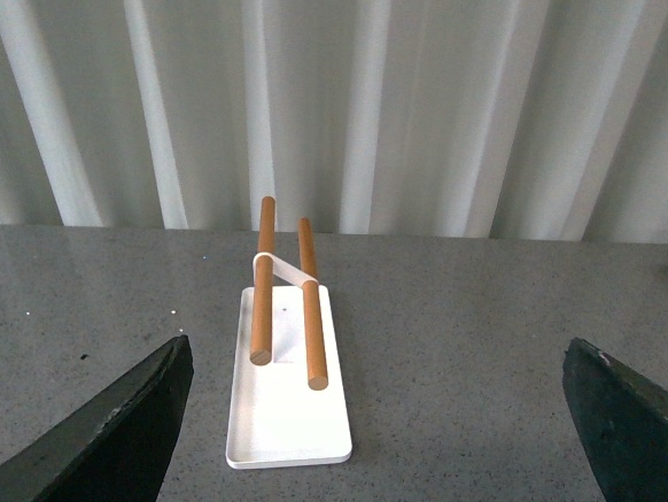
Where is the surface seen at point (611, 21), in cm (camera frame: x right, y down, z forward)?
(34.5, -28.6, 57.2)

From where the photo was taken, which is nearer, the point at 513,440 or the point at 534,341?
the point at 513,440

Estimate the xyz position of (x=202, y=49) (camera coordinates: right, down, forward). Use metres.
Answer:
(-0.174, -0.266, 0.606)

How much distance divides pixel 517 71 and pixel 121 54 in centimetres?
52.2

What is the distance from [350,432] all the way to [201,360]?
6.91 inches

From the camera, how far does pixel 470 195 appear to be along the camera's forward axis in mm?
691

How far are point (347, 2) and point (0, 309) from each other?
22.02 inches

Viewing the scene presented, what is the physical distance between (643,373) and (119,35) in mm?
748

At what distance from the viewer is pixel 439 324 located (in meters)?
0.546

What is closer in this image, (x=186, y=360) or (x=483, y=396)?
(x=186, y=360)

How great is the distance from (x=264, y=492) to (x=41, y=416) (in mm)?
219

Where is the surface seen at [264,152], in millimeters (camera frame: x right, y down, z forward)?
(-100, -141, 659)

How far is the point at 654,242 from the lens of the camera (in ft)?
2.525

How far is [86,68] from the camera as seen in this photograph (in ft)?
2.015

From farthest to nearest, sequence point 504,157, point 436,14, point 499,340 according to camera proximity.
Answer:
point 504,157
point 436,14
point 499,340

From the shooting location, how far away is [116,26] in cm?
59.0

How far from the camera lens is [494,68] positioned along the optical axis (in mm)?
595

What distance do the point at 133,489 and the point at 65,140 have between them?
26.68 inches

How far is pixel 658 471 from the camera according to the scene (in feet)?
0.241

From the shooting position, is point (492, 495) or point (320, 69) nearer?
point (492, 495)

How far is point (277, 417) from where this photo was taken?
0.411 metres

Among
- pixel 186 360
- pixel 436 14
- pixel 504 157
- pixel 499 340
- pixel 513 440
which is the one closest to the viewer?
pixel 186 360

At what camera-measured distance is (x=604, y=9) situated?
0.570 meters
